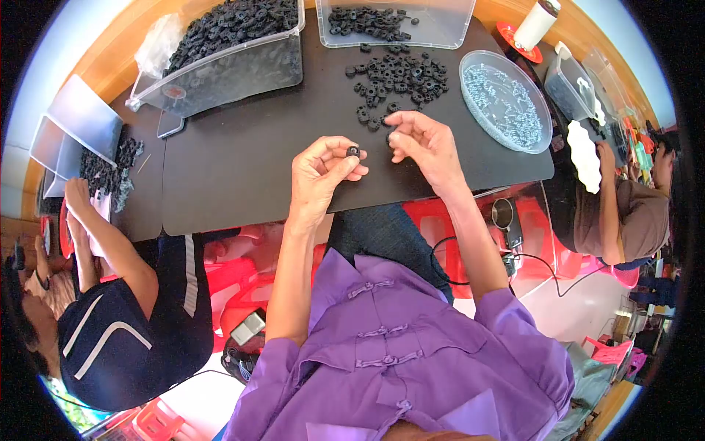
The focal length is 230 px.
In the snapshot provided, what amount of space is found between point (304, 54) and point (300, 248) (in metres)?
0.36

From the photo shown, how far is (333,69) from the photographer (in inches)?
14.17

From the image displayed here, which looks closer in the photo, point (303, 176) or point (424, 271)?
point (303, 176)

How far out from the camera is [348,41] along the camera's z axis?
35.1 centimetres

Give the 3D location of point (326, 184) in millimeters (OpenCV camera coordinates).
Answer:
(-20, -30, 260)

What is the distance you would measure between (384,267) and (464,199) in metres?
0.22

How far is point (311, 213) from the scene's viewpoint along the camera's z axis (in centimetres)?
26.4

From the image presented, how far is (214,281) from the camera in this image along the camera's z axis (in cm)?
83.9

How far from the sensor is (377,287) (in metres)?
0.40

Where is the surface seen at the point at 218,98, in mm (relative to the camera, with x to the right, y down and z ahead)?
(-214, -191, 308)

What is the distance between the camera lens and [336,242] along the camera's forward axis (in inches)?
18.87

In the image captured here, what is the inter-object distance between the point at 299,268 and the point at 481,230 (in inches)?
10.04

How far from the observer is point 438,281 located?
1.385 feet

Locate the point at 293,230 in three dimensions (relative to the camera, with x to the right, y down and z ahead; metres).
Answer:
(-0.060, 0.025, 0.270)

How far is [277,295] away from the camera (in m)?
0.29

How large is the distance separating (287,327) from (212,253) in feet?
2.92

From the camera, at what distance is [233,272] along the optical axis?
0.93m

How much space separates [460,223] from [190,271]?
2.206 feet

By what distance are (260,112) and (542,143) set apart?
0.56m
